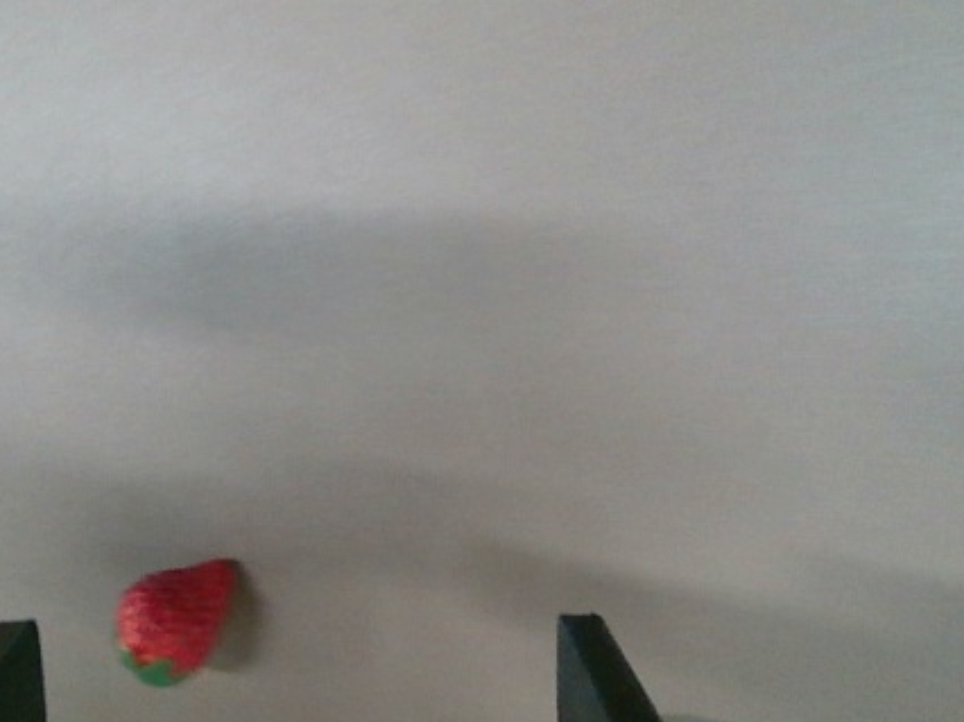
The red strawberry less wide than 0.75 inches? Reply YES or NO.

NO

